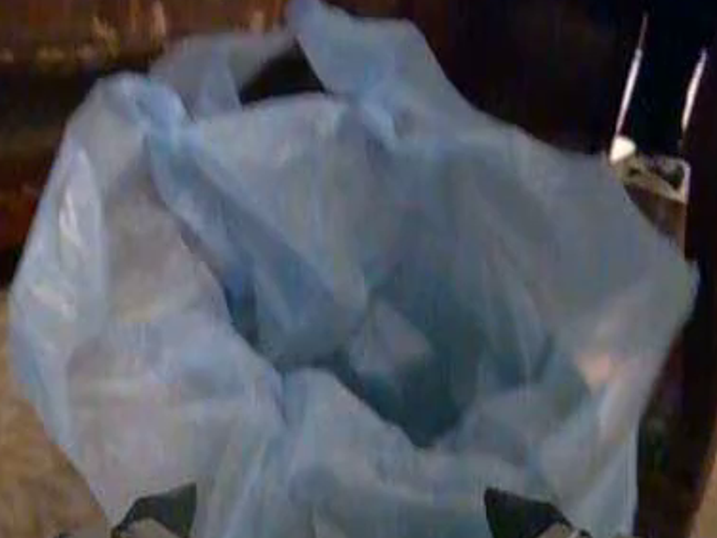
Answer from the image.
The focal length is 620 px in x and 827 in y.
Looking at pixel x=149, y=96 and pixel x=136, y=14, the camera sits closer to pixel x=149, y=96.
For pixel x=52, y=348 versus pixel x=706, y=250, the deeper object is pixel x=706, y=250.
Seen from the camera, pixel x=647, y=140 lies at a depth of 195.5 cm.
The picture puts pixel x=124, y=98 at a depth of 31.2 cm.
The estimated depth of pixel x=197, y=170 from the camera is 33.1 cm.
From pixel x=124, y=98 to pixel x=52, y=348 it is 12.8 cm.
